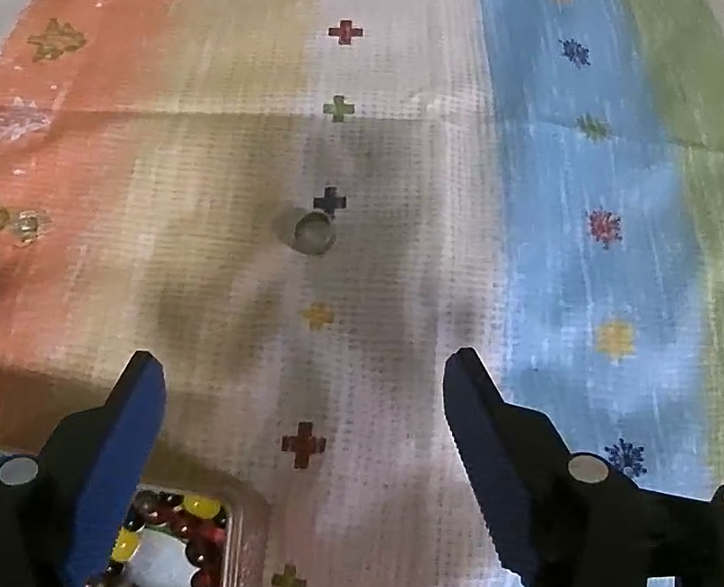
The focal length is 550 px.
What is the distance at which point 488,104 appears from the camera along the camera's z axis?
27.9 centimetres

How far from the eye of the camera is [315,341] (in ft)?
0.767

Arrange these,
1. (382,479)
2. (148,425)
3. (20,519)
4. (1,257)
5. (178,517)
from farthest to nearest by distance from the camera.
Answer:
(1,257)
(382,479)
(178,517)
(148,425)
(20,519)

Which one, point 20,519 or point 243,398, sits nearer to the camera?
point 20,519

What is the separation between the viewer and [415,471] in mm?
215

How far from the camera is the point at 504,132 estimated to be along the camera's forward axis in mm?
272

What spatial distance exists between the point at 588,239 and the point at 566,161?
0.044 m

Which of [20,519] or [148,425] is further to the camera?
[148,425]

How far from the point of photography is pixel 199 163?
0.864 ft

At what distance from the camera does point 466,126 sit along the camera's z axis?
0.273 meters

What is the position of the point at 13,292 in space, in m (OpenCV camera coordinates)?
(-0.169, 0.004, 0.232)

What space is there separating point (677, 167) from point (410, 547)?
0.793 ft

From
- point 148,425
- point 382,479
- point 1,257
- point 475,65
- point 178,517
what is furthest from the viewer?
point 475,65

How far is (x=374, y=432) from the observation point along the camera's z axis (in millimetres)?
221

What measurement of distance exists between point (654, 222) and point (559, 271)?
0.221 ft

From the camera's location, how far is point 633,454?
0.716 ft

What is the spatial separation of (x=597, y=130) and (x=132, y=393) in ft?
0.888

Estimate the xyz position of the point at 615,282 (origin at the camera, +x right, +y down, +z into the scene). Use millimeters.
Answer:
(123, -3, 247)

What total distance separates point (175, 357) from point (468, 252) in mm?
139

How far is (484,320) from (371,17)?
0.191m

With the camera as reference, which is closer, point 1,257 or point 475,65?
point 1,257

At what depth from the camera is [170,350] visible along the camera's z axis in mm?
230

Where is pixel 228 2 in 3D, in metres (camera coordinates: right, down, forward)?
(-0.082, -0.181, 0.303)
